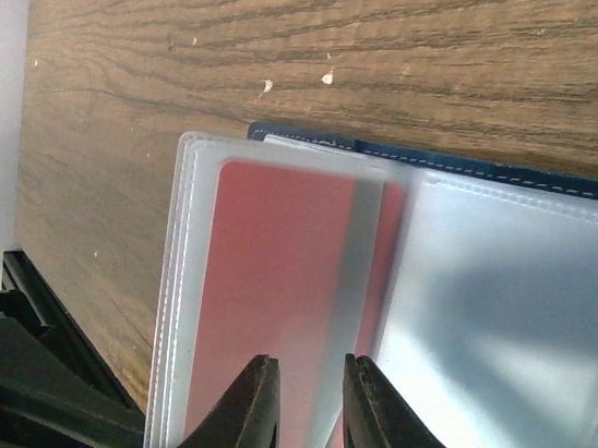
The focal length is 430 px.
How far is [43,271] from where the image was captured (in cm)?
42.5

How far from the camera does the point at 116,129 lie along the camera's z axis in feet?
0.948

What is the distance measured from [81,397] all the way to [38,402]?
1.1cm

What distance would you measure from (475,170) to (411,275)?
35 millimetres

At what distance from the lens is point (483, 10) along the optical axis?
11.0cm

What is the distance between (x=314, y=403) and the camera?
11.6cm

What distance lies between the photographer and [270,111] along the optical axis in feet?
0.566

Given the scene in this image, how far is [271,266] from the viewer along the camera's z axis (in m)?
0.095

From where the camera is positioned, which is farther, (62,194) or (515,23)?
(62,194)

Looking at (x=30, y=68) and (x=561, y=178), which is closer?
(x=561, y=178)

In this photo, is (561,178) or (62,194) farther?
(62,194)

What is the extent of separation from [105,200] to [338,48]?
0.724 feet

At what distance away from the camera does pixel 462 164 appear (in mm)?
114

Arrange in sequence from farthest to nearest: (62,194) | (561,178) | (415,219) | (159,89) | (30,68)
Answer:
(30,68), (62,194), (159,89), (415,219), (561,178)

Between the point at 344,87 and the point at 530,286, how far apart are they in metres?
0.085

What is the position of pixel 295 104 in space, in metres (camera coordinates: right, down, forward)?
(-0.001, -0.045, 0.162)

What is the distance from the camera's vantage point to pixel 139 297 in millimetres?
260

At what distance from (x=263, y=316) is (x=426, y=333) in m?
0.052

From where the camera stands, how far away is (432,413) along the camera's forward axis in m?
0.120

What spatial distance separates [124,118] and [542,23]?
9.77 inches

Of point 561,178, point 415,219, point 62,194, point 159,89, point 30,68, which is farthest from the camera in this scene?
point 30,68

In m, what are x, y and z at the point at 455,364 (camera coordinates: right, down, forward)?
(0.043, 0.038, 0.115)

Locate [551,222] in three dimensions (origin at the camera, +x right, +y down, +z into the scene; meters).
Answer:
(0.059, 0.000, 0.098)
